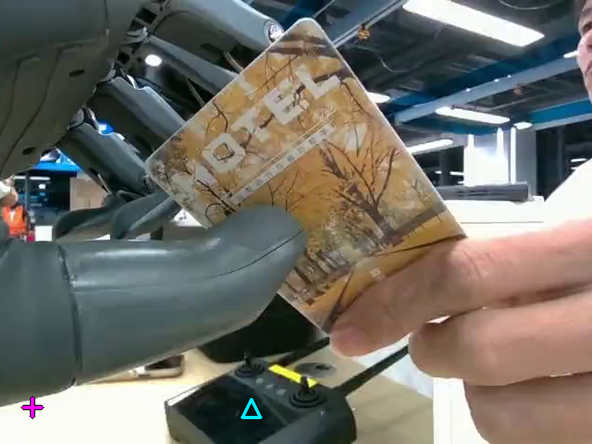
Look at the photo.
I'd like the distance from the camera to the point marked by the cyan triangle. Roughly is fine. The point marked by the cyan triangle sits about 363 millimeters away.
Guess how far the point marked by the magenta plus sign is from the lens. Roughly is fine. I'd estimate 450 millimeters.
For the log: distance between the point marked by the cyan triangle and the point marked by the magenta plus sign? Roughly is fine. The distance is about 293 millimeters.
